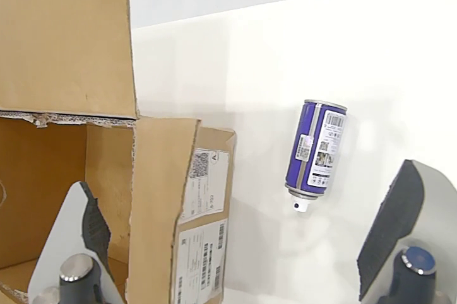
**What's the grasp width for the spray can @ x=317, y=153?**
~45 millimeters

**What's the span of the spray can @ x=317, y=153 along its longest direction?**
~118 millimeters

